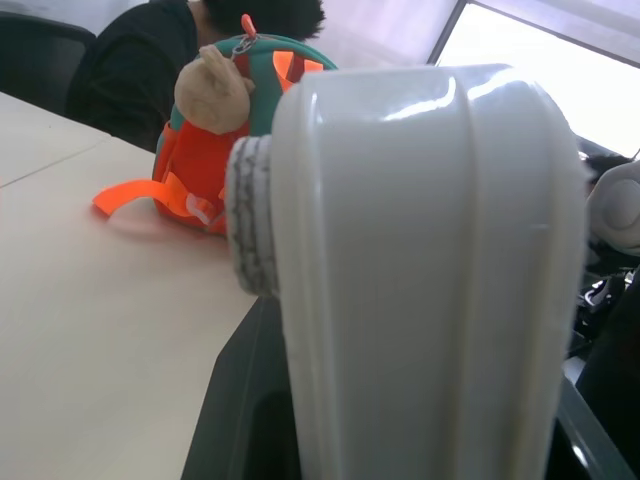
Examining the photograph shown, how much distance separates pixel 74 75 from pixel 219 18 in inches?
13.28

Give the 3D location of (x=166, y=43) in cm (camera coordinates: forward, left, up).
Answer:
(80.3, 31.5, 40.9)

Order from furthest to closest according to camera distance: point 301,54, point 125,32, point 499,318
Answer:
1. point 125,32
2. point 301,54
3. point 499,318

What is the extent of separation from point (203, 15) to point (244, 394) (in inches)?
39.09

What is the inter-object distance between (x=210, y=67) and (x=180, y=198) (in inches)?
5.92

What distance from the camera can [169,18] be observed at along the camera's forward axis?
81.4cm

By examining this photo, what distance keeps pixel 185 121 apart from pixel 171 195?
8.3 centimetres

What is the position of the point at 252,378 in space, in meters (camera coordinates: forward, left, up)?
(0.060, 0.010, -0.021)

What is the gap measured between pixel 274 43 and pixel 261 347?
377 mm

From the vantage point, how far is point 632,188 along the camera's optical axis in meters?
0.293

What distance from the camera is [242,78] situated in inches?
14.98

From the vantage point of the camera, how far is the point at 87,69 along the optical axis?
0.821 meters

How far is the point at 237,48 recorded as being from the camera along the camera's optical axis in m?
0.381

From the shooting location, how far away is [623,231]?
30.1 centimetres

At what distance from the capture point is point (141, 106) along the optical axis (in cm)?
81.0

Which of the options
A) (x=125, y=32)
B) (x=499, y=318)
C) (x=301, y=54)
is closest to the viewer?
(x=499, y=318)

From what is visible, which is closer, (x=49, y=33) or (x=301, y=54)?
(x=301, y=54)

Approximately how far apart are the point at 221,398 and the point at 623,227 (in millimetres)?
348

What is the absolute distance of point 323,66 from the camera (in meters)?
0.394

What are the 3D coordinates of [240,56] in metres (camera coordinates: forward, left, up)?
(0.378, 0.076, 0.179)

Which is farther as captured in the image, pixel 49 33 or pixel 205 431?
pixel 49 33

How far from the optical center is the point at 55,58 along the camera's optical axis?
89.3cm
